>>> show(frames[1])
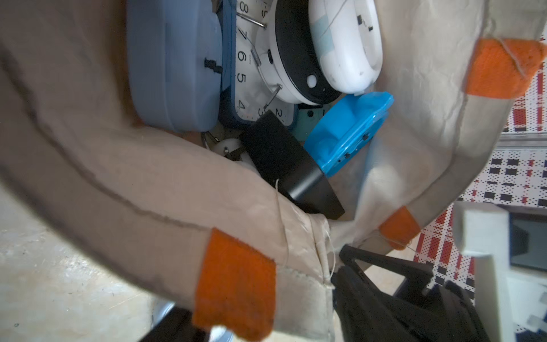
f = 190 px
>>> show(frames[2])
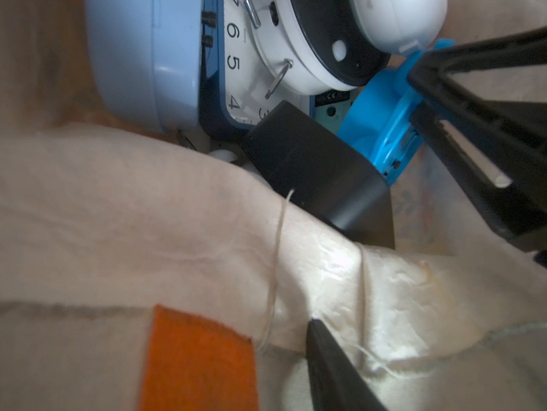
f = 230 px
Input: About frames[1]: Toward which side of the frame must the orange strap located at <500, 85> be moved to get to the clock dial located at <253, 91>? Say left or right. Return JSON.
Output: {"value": "left"}
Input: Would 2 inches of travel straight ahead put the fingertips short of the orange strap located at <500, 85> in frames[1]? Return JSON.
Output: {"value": true}
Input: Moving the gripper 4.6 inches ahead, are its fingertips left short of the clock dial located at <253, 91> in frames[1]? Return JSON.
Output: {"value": true}
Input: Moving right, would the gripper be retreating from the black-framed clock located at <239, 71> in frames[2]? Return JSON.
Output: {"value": true}
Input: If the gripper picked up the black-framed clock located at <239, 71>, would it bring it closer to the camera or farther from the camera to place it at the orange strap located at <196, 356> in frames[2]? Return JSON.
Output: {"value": "closer"}
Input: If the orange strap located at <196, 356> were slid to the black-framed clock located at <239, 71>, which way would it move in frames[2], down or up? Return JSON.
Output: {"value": "up"}
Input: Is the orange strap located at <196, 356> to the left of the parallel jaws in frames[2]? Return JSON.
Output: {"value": true}
